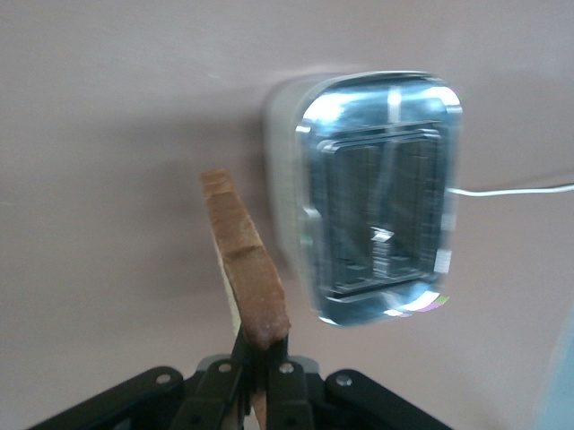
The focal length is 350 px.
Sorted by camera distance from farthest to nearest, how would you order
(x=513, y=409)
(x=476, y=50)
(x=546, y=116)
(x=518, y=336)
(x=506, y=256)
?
(x=513, y=409)
(x=518, y=336)
(x=506, y=256)
(x=546, y=116)
(x=476, y=50)

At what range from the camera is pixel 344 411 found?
103 millimetres

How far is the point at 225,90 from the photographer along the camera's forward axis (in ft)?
1.41

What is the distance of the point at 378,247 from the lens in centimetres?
34.3

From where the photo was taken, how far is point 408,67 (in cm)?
47.0

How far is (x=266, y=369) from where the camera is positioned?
0.398 feet

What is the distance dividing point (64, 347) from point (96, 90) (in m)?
0.36

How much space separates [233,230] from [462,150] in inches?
18.97

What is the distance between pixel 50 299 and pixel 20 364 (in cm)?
11.6

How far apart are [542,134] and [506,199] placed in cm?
11.5

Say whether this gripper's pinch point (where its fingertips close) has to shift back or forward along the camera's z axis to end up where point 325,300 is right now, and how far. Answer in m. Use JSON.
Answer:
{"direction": "forward", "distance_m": 0.184}

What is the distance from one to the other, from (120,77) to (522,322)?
33.05 inches

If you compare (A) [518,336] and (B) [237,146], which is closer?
(B) [237,146]

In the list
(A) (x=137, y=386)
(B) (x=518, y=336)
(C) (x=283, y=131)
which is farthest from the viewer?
(B) (x=518, y=336)

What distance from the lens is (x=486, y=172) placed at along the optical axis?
560 millimetres

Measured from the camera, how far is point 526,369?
2.529 ft

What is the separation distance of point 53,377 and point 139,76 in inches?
17.86

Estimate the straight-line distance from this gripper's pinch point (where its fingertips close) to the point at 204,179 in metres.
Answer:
0.12

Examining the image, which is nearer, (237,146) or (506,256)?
(237,146)

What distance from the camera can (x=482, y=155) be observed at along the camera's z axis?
547mm

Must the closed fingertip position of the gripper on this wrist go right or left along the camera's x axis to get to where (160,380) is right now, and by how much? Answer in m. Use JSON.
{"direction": "left", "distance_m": 0.030}

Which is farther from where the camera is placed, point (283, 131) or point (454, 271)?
point (454, 271)

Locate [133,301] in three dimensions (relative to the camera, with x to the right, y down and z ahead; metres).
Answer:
(-0.225, 0.123, 0.498)

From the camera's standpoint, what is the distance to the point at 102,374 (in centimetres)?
52.8

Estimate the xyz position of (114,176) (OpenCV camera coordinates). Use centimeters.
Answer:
(-22.0, -5.0, 43.4)

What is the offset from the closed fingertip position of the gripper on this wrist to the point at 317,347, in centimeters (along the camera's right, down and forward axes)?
(6.1, 17.0, 44.5)

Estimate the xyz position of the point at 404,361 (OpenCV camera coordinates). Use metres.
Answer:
(0.225, 0.283, 0.672)
